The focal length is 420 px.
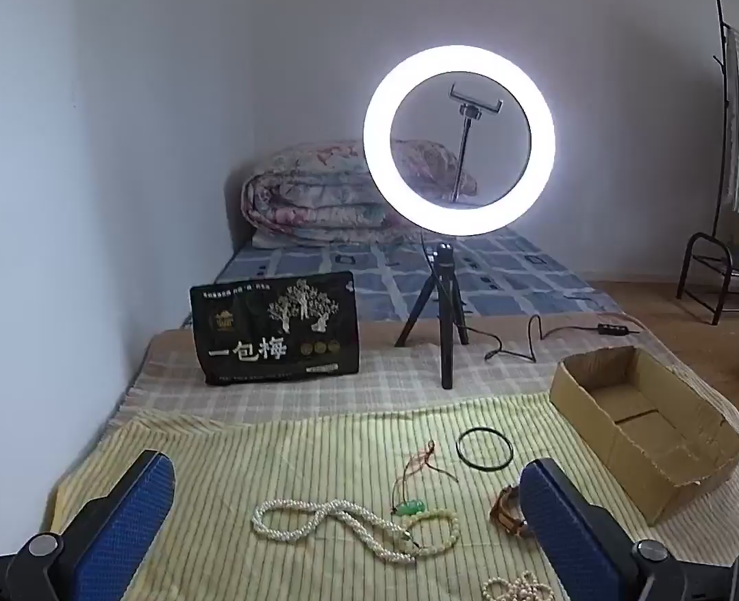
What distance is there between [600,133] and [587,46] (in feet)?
1.431

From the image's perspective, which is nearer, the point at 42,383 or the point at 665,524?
the point at 665,524

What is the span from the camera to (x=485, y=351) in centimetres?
67.9

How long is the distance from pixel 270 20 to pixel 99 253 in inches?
56.56

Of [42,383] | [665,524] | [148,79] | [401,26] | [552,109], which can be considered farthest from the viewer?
[552,109]

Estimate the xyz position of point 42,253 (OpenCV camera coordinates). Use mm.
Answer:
(-372, -63, 377)

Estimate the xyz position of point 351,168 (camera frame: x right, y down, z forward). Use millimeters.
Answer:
(-52, -398, 1226)

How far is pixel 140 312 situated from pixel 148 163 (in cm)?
27.6

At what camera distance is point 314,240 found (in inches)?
51.54

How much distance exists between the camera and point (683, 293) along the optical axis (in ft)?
6.072

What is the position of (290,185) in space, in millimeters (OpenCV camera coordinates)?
(-234, -352, 1234)

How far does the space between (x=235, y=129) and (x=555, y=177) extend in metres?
1.392

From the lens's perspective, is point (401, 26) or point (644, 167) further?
point (644, 167)

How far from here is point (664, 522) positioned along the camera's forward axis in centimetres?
32.7

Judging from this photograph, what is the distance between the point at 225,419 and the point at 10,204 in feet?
1.235

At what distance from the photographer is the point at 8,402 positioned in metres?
0.299

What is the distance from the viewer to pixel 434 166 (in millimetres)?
1243

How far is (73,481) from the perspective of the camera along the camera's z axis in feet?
1.177

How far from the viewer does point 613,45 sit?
1.507 meters

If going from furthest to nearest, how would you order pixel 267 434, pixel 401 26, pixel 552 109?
1. pixel 552 109
2. pixel 401 26
3. pixel 267 434

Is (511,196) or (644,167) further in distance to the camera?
(644,167)

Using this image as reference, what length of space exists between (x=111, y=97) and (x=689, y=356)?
1875 mm

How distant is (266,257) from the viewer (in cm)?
123.5
